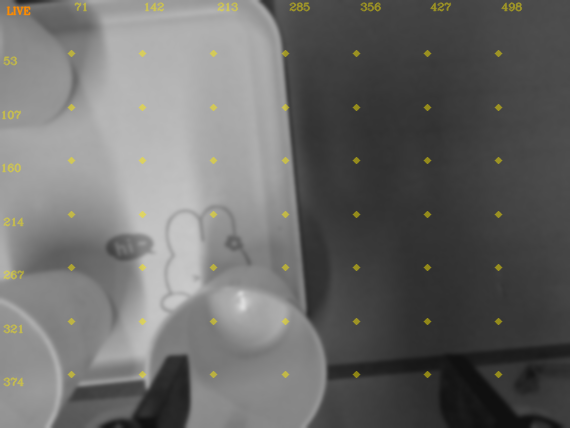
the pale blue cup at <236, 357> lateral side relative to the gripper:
Left
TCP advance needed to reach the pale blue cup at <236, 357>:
3.3 in
